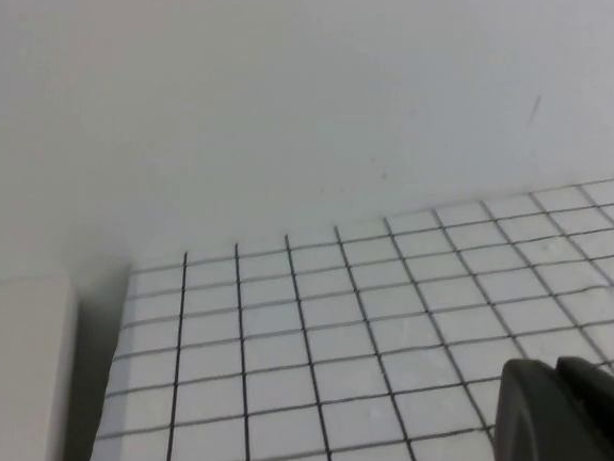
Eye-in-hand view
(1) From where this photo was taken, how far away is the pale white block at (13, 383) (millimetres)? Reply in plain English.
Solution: The camera is separated from the pale white block at (13, 383) by 481 millimetres.
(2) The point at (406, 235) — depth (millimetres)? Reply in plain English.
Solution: The z-distance from the camera to the point at (406, 235) is 605 millimetres.
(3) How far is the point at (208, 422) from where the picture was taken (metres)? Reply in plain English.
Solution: From the lens, the point at (208, 422) is about 0.43 metres away.
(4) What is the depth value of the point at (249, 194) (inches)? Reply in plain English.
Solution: From where the picture was taken, the point at (249, 194) is about 23 inches away.
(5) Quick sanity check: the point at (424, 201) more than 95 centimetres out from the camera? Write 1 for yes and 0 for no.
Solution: 0
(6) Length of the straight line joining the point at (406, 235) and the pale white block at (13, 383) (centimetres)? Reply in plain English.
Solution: Measured in 3D, the distance from the point at (406, 235) to the pale white block at (13, 383) is 35 centimetres.
